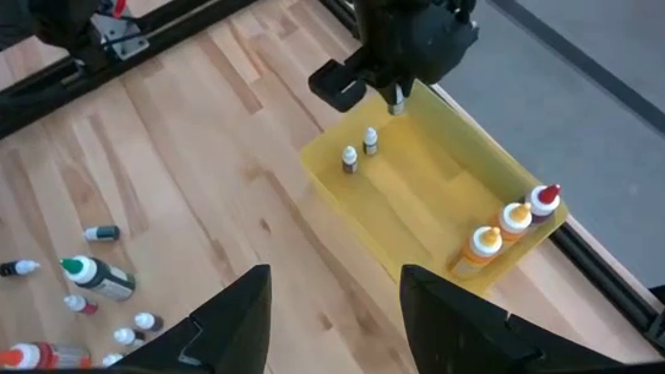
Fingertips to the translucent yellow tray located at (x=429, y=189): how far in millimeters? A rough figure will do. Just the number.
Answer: 435
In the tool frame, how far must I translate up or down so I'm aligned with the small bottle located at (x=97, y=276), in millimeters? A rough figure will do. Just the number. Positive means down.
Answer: 157
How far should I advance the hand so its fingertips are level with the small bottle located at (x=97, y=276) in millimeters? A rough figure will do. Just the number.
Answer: 288
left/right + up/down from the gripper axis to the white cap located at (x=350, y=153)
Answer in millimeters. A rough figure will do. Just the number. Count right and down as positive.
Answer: 44, 46
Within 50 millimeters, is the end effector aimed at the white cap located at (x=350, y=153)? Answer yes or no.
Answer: no
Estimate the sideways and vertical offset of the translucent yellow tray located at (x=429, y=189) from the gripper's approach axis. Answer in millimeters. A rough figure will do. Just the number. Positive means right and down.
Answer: 147, 91
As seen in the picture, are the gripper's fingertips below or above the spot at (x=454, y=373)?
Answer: above
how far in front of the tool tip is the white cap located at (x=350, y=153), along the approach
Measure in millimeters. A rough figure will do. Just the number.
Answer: 400
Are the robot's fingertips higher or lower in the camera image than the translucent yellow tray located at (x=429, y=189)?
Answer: lower
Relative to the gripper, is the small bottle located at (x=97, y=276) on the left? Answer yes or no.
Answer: yes
